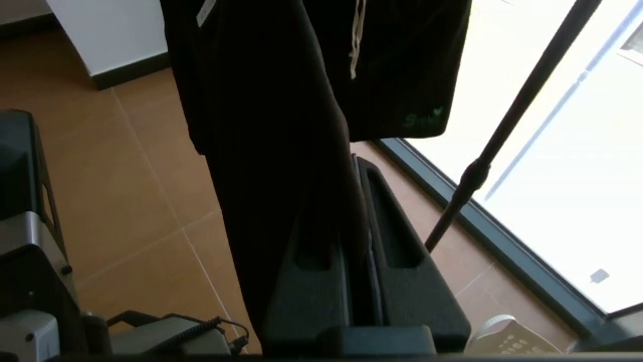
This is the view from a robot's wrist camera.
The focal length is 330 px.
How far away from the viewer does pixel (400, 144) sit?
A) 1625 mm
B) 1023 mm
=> A)
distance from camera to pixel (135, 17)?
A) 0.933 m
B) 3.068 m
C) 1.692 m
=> C)
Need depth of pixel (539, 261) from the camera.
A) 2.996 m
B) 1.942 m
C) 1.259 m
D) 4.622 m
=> C)
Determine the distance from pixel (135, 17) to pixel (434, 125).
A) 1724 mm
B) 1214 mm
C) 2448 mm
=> A)
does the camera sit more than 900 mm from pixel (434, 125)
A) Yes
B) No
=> B)
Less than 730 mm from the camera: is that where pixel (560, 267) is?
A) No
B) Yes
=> A)
